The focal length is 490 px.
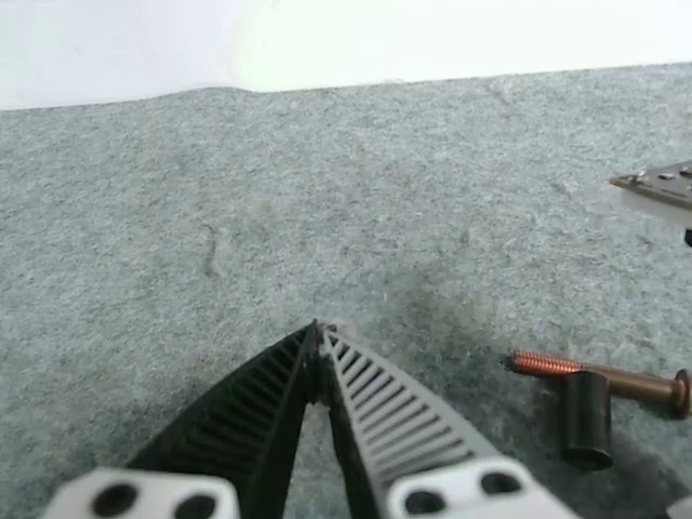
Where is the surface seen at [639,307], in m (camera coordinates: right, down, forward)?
(0.139, 0.022, 0.232)

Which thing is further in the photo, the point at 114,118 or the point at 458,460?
the point at 114,118

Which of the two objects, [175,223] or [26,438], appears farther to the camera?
[175,223]

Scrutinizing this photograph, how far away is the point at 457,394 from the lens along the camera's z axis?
206mm

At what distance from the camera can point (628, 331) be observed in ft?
0.73

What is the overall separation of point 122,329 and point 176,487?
19.0cm

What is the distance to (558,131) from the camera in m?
0.35

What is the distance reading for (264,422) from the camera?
0.306 feet

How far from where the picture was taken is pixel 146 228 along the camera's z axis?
0.30 metres

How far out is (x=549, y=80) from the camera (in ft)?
1.31

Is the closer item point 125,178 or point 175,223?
point 175,223

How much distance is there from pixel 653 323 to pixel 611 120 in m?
0.19

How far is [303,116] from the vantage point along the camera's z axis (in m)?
0.38

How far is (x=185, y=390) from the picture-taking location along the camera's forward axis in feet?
0.71

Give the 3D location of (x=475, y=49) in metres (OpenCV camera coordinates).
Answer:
(0.106, -0.172, 0.400)

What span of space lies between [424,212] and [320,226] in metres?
0.06

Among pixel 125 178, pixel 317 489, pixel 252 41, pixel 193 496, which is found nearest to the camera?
pixel 193 496

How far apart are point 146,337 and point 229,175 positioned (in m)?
0.14

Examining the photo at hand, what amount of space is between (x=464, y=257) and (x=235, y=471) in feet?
0.66

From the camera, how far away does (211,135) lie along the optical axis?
36.9 centimetres

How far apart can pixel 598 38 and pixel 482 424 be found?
35.0cm

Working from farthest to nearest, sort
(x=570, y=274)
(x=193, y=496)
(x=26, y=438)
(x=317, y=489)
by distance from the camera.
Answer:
(x=570, y=274), (x=26, y=438), (x=317, y=489), (x=193, y=496)

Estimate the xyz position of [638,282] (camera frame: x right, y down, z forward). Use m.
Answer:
(0.145, 0.011, 0.243)
